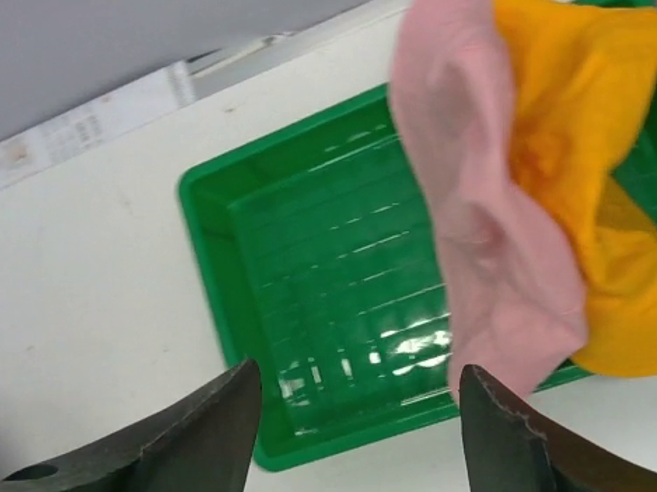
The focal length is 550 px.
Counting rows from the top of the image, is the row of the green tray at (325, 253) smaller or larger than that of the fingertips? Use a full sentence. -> The row number is smaller for the green tray at (325, 253).
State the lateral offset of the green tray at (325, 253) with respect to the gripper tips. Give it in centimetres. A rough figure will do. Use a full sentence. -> The left/right gap between the gripper fingers and the green tray at (325, 253) measures 4 centimetres to the left.
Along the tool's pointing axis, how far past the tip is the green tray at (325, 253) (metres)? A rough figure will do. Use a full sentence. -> The forward offset of the green tray at (325, 253) from the gripper's fingertips along the gripper's axis is 0.26 metres.
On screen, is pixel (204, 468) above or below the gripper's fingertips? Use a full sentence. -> Pixel (204, 468) appears below the gripper's fingertips in the picture.
